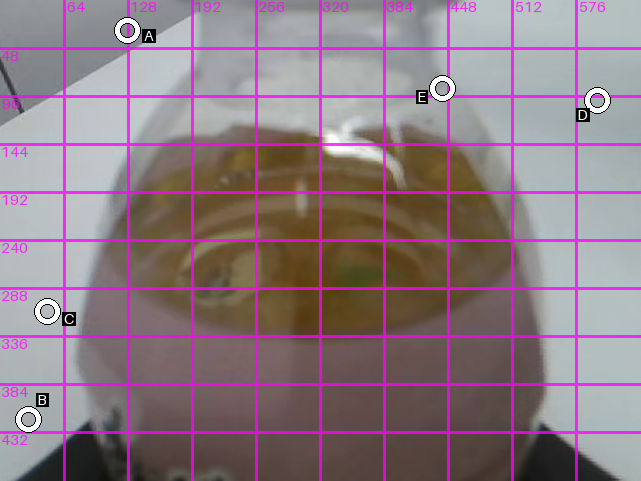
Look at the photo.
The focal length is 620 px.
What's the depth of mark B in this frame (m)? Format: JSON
{"value_m": 0.270}
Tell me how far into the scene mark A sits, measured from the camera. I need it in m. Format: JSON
{"value_m": 0.631}
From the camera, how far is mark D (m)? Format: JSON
{"value_m": 0.424}
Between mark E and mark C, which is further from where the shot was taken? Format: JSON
{"value": "mark E"}
